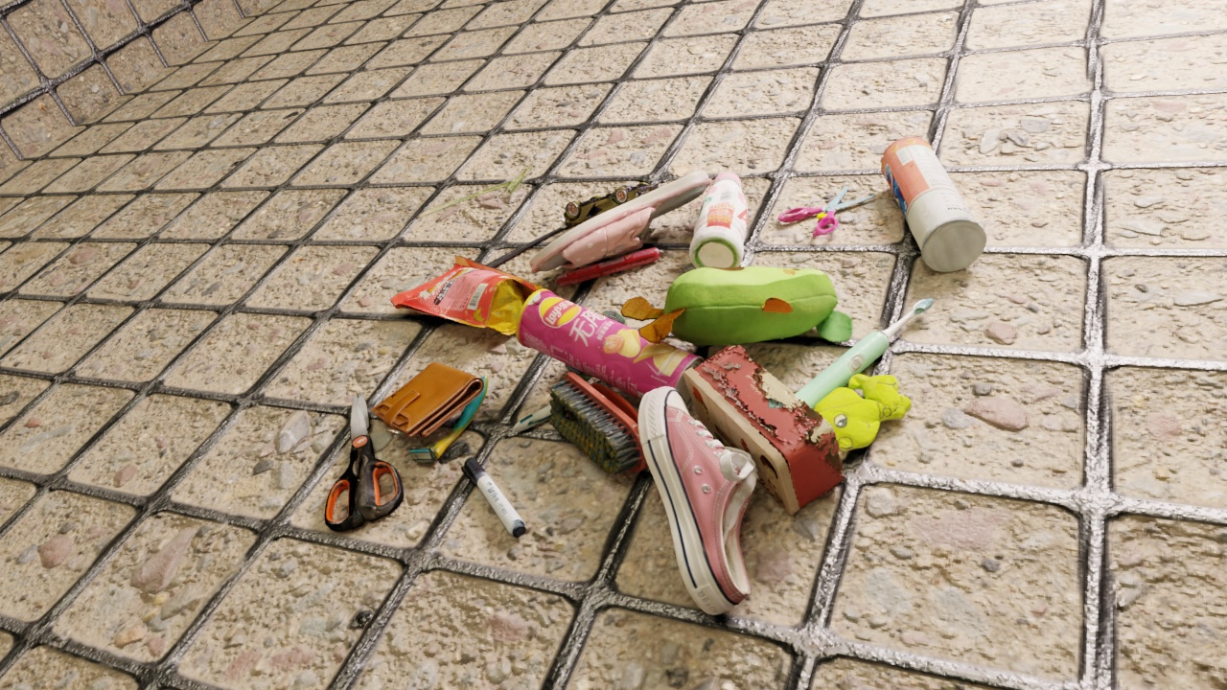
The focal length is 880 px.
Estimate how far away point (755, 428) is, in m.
0.807
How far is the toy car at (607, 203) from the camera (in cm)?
125.0
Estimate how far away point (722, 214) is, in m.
1.135
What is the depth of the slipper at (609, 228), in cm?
118.2
